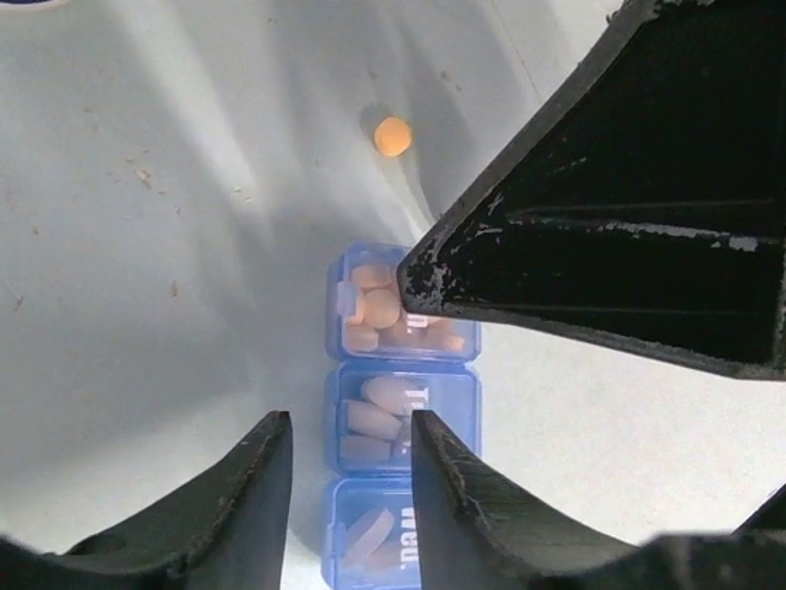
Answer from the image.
**Question:** The tiny round orange pill near 391,137 closer than 5.9cm to the fingertips?
**Answer:** nope

**Question:** Give me the depth of the translucent blue pill box near 379,391. Measure in centimeters.
**Answer:** 16.2cm

